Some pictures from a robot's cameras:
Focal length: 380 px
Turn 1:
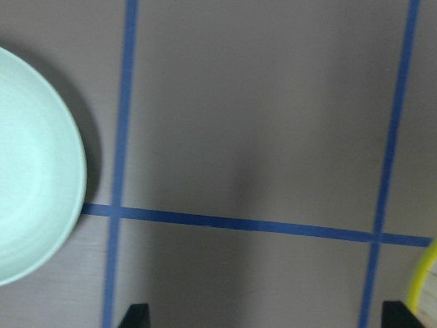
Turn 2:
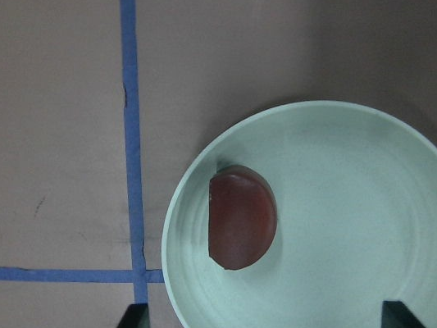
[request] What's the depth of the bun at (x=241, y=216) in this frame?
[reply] 22.5 cm
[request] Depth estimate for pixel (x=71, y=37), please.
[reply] 25.4 cm
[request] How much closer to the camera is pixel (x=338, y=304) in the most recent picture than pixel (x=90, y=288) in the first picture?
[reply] 7.4 cm
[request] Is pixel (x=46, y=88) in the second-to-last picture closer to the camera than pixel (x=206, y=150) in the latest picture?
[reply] No
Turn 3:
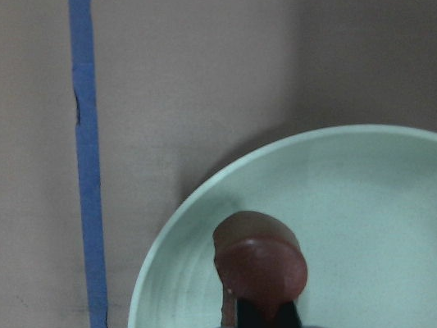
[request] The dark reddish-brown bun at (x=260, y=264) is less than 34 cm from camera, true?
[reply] Yes
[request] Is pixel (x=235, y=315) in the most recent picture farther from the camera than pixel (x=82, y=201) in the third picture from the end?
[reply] No
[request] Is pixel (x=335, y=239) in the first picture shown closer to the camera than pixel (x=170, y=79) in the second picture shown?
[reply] No
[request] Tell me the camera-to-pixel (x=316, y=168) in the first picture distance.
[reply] 34.6 cm
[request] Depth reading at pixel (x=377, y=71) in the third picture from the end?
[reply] 34.1 cm
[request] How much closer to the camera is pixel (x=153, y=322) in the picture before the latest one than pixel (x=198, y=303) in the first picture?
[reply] 6.4 cm
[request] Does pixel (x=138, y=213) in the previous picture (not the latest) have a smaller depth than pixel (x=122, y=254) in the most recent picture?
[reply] No
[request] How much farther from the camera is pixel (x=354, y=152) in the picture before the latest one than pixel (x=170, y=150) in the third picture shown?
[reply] 7.1 cm
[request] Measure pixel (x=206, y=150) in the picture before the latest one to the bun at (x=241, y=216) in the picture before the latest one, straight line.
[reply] 4.5 cm
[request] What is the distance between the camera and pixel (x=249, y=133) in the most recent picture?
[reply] 17.3 cm
